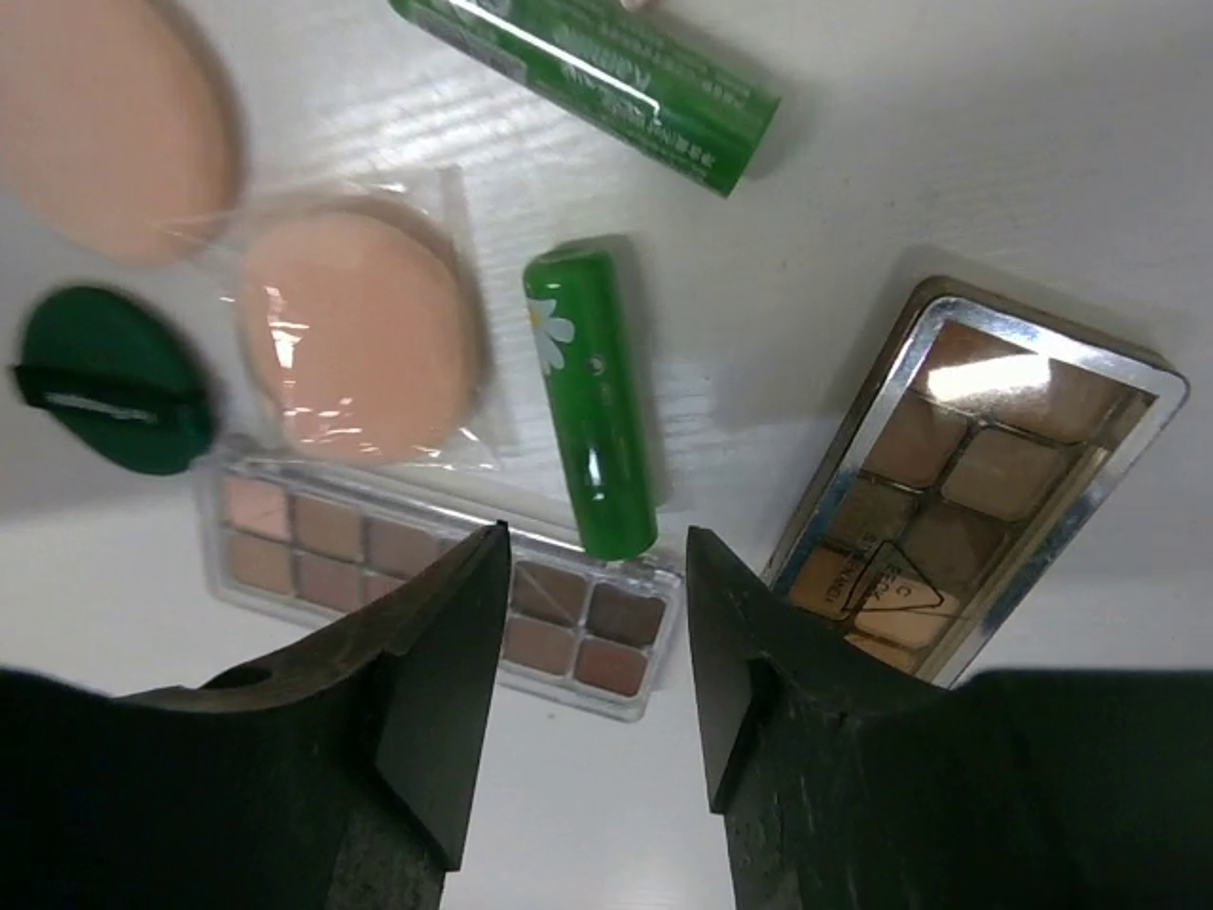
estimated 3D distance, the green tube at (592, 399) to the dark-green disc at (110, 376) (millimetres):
128
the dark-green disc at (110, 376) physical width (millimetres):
54
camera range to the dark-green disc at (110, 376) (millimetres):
185
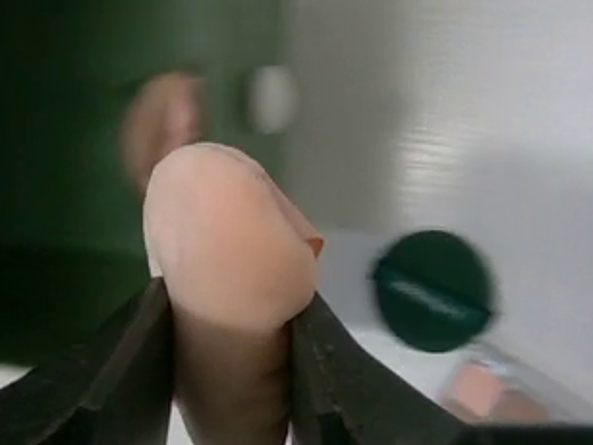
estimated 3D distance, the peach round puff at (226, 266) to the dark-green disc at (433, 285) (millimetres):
208
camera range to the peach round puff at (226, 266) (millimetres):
131
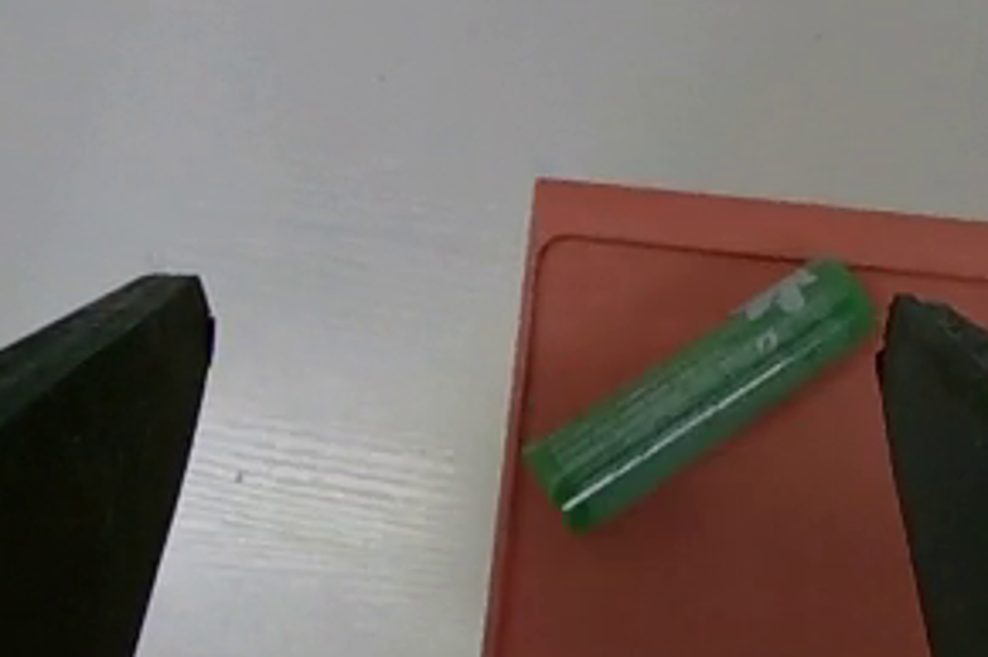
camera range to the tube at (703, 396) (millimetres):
240
